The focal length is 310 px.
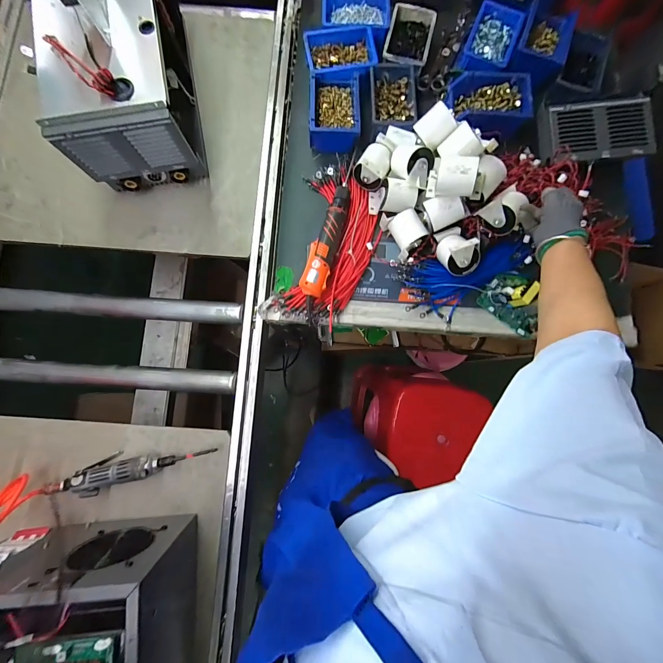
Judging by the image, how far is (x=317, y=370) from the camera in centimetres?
131.9

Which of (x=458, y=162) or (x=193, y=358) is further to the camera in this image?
(x=193, y=358)

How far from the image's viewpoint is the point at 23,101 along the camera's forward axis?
0.69 meters

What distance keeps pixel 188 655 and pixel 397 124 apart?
1.12m

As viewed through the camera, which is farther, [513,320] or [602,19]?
[602,19]

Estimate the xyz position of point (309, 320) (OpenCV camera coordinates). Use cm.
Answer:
(-4.3, -2.2, 60.2)

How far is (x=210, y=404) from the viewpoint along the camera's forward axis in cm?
110.4

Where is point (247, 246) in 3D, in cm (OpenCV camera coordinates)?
(-18.2, -18.4, 66.5)

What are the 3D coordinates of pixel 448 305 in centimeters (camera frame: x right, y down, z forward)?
(24.2, -5.3, 64.0)

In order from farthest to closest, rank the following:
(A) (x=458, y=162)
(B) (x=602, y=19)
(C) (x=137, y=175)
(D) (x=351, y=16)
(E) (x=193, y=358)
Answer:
(B) (x=602, y=19), (E) (x=193, y=358), (D) (x=351, y=16), (C) (x=137, y=175), (A) (x=458, y=162)

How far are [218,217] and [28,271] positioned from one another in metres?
0.78

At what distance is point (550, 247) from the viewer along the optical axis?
1.449 ft

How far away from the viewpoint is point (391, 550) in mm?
251

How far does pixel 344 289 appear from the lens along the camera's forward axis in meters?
0.62

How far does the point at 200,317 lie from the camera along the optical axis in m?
0.64

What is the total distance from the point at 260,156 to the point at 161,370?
20.51 inches

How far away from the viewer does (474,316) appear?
637 mm

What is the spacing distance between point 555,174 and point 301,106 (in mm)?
539

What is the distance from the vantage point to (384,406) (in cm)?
86.7

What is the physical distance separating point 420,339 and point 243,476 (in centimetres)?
67.8

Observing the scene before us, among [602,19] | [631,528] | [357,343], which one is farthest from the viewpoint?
[602,19]

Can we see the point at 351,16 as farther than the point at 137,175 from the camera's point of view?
Yes

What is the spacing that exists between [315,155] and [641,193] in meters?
1.53
